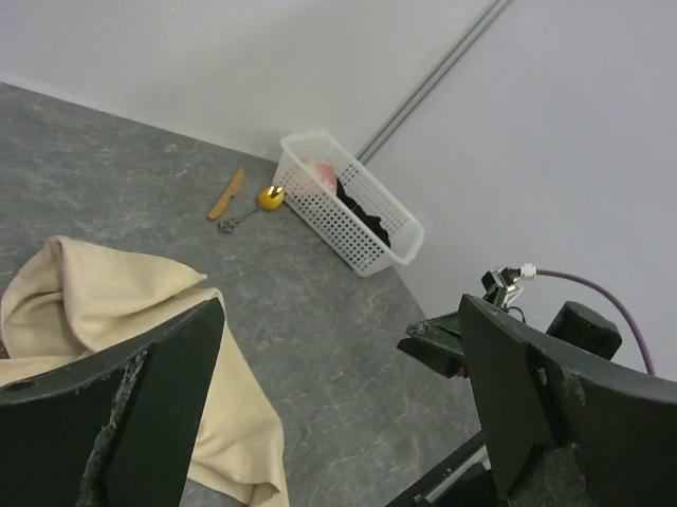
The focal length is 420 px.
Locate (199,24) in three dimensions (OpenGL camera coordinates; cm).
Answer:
(-23.1, 36.8, -65.4)

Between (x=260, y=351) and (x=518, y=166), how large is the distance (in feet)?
2.18

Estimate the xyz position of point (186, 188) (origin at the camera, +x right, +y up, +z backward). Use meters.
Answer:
(-0.259, 0.110, -0.678)

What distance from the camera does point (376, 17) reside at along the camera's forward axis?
0.81 m

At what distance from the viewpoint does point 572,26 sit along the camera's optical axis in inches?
32.21

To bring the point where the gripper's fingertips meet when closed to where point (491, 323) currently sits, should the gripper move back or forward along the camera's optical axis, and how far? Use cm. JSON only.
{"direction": "back", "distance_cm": 3.1}

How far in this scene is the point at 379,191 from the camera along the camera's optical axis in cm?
100.6

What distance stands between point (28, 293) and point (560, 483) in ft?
1.51

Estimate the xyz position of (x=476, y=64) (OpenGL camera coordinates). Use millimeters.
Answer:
(303, 439, -945)

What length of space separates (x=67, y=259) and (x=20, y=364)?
0.10 metres

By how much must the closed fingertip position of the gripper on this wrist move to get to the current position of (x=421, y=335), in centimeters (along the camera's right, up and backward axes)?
(9.2, -7.5, -33.6)

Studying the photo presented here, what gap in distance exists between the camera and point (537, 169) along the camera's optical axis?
33.74 inches

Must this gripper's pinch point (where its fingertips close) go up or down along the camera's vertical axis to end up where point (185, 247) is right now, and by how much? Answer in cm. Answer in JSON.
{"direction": "up", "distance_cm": 3.0}

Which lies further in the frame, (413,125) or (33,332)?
(413,125)

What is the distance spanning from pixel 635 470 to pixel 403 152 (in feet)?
3.44

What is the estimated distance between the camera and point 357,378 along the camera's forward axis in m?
0.65

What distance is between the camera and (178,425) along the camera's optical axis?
108mm

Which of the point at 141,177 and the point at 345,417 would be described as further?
the point at 141,177

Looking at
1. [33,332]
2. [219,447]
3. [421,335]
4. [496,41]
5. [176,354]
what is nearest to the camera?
[176,354]

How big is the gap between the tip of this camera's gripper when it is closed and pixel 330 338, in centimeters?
53.2

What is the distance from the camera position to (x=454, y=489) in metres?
0.60

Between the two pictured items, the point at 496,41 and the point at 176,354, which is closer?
the point at 176,354

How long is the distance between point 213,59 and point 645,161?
78.6cm

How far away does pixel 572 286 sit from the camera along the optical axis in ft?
2.64

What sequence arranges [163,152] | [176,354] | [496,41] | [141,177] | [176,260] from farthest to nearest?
1. [496,41]
2. [163,152]
3. [141,177]
4. [176,260]
5. [176,354]

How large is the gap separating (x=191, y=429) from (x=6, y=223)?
45.8 cm

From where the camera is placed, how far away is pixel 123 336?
39.7 centimetres
